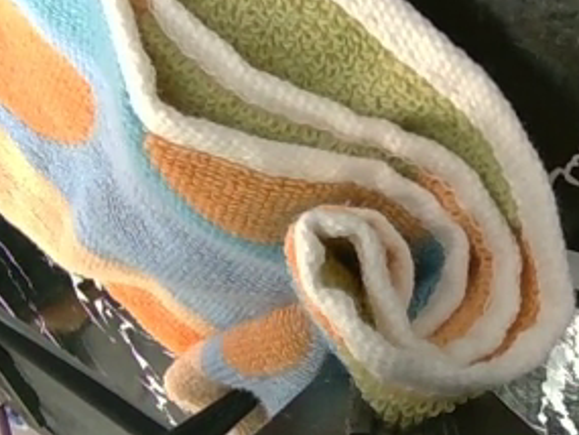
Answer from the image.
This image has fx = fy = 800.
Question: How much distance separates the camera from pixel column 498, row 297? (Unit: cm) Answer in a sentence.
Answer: The z-distance from the camera to pixel column 498, row 297 is 10.7cm.

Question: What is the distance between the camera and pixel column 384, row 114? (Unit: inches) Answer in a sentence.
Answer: The camera is separated from pixel column 384, row 114 by 4.2in.

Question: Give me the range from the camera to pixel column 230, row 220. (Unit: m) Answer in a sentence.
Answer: The distance from the camera to pixel column 230, row 220 is 0.127m.

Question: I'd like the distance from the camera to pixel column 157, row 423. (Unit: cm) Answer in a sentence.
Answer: Pixel column 157, row 423 lies at roughly 37.0cm from the camera.

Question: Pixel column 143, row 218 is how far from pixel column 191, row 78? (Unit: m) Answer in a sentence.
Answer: The estimated distance from pixel column 143, row 218 to pixel column 191, row 78 is 0.052m.

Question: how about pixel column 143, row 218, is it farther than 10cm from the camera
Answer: Yes

